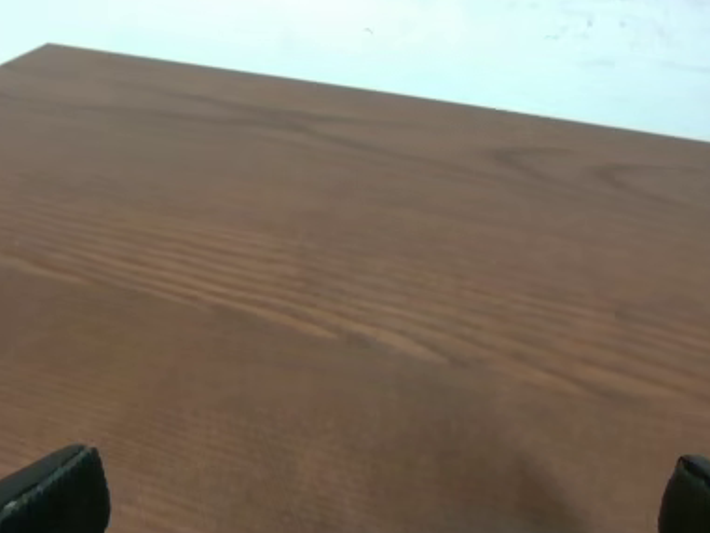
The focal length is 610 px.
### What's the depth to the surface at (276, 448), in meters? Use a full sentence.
The surface at (276, 448) has a depth from the camera of 0.281 meters.

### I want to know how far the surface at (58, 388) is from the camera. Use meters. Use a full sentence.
In camera coordinates, the surface at (58, 388) has a depth of 0.306 meters.

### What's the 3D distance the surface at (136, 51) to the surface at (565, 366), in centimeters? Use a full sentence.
As the crow flies, the surface at (136, 51) to the surface at (565, 366) is 59.9 centimeters.

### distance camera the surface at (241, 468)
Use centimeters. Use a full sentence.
Seen from the camera, the surface at (241, 468) lies at a depth of 27.2 centimeters.

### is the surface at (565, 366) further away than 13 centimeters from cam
yes

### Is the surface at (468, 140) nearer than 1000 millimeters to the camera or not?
yes

